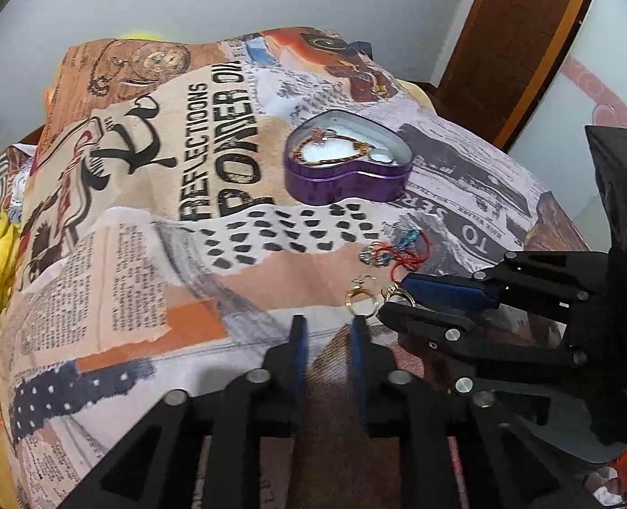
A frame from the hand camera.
Which is farther away in this picture, the spot at (449, 247) or the spot at (479, 199)?
1: the spot at (479, 199)
2: the spot at (449, 247)
Answer: 1
What's the camera depth reading for the spot at (322, 23)?
1: 1.10 m
2: 1.65 m
Answer: 1
Depth-wise, the spot at (520, 77) or the spot at (456, 194): which comes first?
1: the spot at (456, 194)
2: the spot at (520, 77)
Answer: 1
Can you tell how far the spot at (446, 144) is from the camera?
1: 0.93 m
2: 0.27 m
3: 0.50 m
Answer: 2
What's the depth to the spot at (170, 259)?
1: 0.06 m
2: 0.59 m
3: 0.28 m
4: 0.13 m
Answer: 4
